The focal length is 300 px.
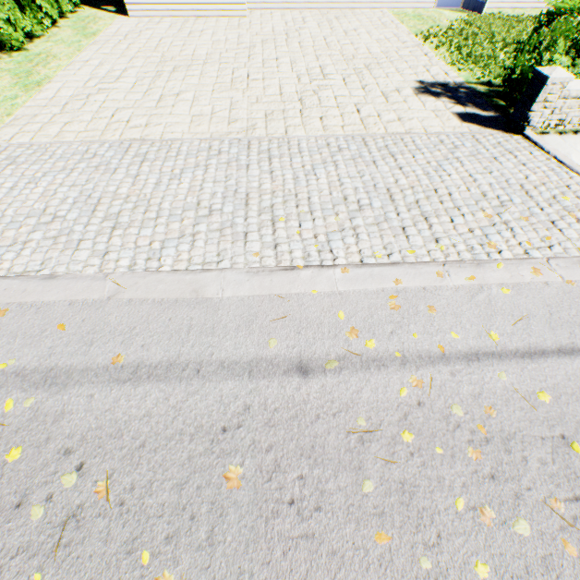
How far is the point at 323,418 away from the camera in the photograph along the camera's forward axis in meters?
2.58

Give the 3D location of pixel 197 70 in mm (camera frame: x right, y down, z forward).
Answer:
(-2366, -5596, 7571)

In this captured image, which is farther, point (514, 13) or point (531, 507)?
point (514, 13)

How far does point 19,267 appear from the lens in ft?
11.7

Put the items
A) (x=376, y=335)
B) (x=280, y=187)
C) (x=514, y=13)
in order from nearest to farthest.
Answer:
(x=376, y=335), (x=280, y=187), (x=514, y=13)

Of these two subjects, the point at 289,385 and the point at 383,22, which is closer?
the point at 289,385

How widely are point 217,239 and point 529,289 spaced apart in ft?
12.5

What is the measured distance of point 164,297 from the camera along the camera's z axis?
332 cm

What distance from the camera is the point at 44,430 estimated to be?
2.50 meters

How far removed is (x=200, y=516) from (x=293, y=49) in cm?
1086

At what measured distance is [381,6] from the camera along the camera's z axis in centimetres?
1159

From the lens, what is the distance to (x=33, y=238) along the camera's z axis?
3.84 m

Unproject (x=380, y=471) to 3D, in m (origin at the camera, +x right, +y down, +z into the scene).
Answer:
(0.72, 1.45, 2.35)

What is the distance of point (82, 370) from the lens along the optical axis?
2813 millimetres

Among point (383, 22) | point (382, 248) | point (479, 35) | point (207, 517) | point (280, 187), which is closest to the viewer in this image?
point (207, 517)

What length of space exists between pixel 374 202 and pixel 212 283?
259 centimetres

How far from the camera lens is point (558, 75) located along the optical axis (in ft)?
16.0

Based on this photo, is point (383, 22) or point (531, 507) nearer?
point (531, 507)

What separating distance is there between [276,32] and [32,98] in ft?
24.2

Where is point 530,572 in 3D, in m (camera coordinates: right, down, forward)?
(1.64, 1.92, 2.00)

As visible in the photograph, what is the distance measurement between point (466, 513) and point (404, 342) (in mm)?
1406

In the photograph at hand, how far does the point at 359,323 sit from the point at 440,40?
35.5ft

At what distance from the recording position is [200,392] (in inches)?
107
